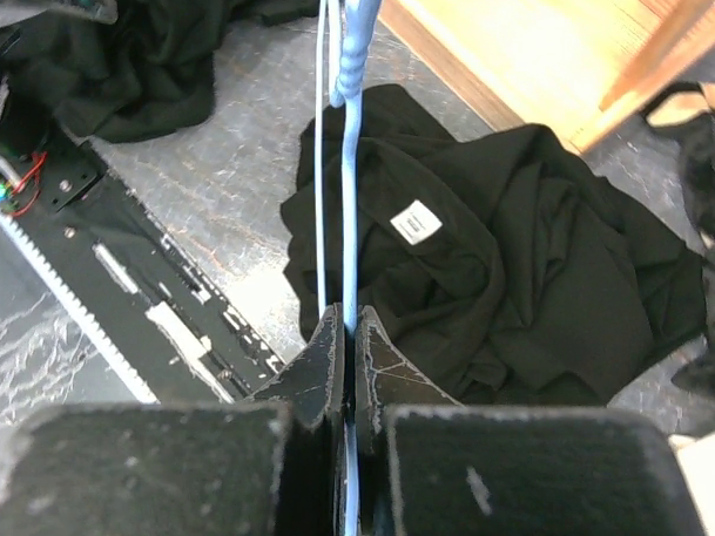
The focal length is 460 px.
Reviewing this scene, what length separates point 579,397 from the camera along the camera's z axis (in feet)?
1.186

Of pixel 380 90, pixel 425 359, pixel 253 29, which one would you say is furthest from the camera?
pixel 253 29

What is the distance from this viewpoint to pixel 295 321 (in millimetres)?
454

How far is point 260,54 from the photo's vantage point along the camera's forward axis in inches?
20.54

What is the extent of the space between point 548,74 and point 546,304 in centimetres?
26.9

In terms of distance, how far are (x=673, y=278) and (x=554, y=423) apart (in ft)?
1.536

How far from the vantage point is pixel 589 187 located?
38.4 cm

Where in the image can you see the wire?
[351, 163]

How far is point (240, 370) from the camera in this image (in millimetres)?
447

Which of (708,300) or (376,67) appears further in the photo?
(376,67)

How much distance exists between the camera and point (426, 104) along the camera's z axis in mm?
495

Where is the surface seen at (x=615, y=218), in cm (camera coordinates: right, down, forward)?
(22.3, -4.3, 39.3)

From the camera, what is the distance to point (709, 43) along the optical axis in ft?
1.419

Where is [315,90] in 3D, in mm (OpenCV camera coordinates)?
(-47, -196, 507)

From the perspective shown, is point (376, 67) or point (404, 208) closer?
point (404, 208)

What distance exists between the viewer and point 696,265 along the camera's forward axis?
16.57 inches

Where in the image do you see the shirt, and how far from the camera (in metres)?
(511, 257), 0.362 metres

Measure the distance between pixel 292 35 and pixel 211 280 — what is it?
0.295 m

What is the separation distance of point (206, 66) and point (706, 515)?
25.63 inches
